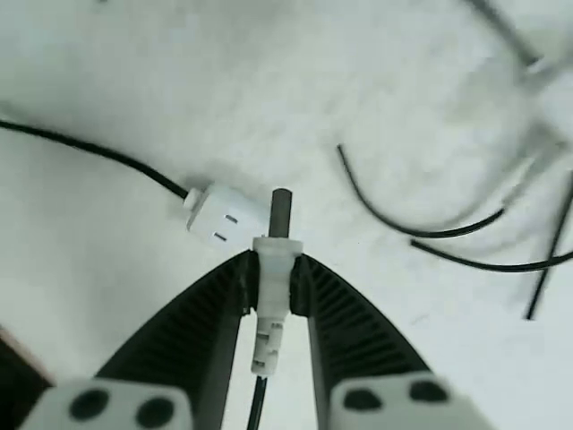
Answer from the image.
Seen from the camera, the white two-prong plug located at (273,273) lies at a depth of 135 millimeters.
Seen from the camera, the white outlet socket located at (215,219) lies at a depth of 230 millimeters.
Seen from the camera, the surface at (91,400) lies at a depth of 75 millimeters.
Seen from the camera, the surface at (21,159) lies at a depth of 221 millimeters.
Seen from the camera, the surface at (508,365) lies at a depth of 292 millimeters.
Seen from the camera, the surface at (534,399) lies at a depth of 304 millimeters.
